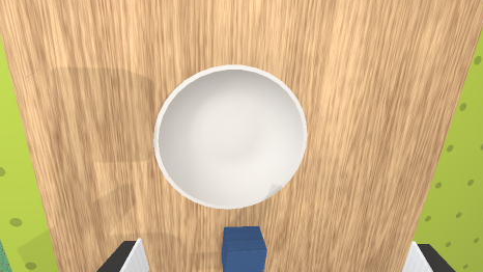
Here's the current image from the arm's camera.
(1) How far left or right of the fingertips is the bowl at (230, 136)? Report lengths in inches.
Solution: About 1.3 inches to the left.
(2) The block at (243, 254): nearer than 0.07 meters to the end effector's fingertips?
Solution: Nope
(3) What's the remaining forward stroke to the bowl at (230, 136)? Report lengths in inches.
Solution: 5.4 inches forward.
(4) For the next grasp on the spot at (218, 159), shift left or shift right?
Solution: I'd say left.
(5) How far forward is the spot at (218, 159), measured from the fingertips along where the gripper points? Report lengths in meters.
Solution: Roughly 0.133 meters.
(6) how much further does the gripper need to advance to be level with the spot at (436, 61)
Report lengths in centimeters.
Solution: About 19.2 centimeters along the axis.
